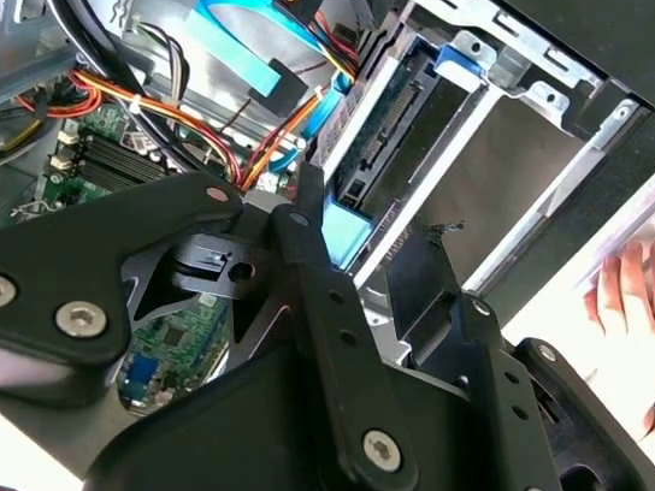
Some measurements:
(1) depth of the surface at (566, 313)
[cm] Answer in a sentence.
Solution: Measured from the camera, the surface at (566, 313) is 44.0cm away.
(2) Distance of the surface at (5, 135) relative to the disk seen at (417, 134) in cm? Answer in a sentence.
Solution: The disk seen at (417, 134) and the surface at (5, 135) are 29.5cm apart.
(3) depth of the surface at (317, 461)
[cm] Answer in a sentence.
Solution: In this image, the depth of the surface at (317, 461) is roughly 6.5cm.
(4) depth of the disk seen at (417, 134)
[cm] Answer in a sentence.
Solution: The distance from the camera to the disk seen at (417, 134) is 19.0cm.
(5) Between the surface at (444, 213) and the surface at (308, 112), what's closest to the camera? Answer in a sentence.
Solution: Of the surface at (444, 213) and the surface at (308, 112), the shallower in depth is the surface at (308, 112).
(6) Work out how far the surface at (37, 272) is from the surface at (444, 213). [cm] Answer in a sentence.
Solution: The straight-line distance between the surface at (37, 272) and the surface at (444, 213) is 27.4cm.
(7) What's the camera depth reading for the surface at (141, 71) in cm? Answer in a sentence.
Solution: The distance from the camera to the surface at (141, 71) comes out to 31.5cm.
(8) Say the depth of the surface at (37, 272). [cm] Answer in a sentence.
Solution: From the viewpoint of this photo, the surface at (37, 272) is 6.8cm away.
